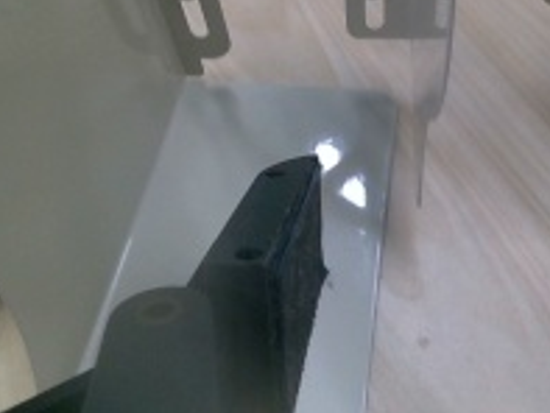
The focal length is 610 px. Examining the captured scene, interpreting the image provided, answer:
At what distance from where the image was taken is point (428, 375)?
0.176 m

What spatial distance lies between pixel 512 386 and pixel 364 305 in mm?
50

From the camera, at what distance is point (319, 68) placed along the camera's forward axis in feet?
0.809

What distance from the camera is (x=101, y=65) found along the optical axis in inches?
7.61

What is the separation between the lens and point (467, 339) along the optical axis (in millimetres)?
179

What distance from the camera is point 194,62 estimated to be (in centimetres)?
24.4

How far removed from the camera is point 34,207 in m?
0.171

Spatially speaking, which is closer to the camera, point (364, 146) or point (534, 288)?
point (534, 288)

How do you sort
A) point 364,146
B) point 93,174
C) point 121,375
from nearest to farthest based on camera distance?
point 121,375 < point 93,174 < point 364,146

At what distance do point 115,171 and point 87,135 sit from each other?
0.020m

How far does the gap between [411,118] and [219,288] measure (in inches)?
6.60

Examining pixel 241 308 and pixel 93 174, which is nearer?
pixel 241 308

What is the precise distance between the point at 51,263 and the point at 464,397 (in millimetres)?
120

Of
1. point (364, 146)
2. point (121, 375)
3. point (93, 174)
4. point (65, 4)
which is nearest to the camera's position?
point (121, 375)

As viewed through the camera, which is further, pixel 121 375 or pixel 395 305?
pixel 395 305

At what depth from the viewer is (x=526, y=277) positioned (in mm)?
185

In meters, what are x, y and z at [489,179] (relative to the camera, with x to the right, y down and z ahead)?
(0.076, -0.009, 0.206)

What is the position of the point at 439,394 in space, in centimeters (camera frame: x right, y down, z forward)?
(4.7, 5.4, 17.2)

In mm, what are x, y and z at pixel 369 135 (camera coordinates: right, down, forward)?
(36, -27, 225)

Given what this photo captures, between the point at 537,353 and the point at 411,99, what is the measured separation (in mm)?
107

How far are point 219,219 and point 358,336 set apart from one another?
0.064 meters

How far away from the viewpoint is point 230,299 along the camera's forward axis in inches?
2.92

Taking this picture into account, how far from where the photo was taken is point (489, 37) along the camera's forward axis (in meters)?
0.242
